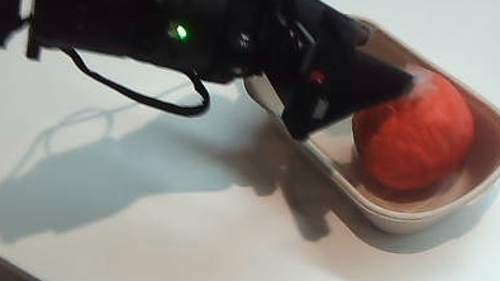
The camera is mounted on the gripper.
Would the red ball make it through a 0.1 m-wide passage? Yes
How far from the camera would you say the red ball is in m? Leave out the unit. 0.342
